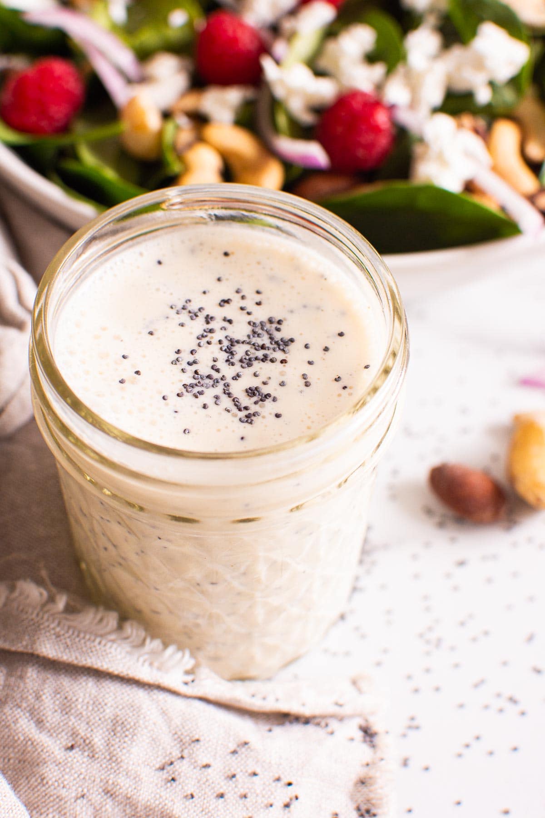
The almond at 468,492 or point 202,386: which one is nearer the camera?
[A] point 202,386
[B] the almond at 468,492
A
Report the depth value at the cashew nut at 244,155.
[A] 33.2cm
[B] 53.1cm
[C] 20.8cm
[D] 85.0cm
A
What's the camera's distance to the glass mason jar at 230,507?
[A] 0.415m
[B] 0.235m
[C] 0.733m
B
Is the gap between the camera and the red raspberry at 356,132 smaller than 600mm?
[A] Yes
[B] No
A
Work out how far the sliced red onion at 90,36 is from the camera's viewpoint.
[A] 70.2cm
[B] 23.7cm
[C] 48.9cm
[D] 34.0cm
D
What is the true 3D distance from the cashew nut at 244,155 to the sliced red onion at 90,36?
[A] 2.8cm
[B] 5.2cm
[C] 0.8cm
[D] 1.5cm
B
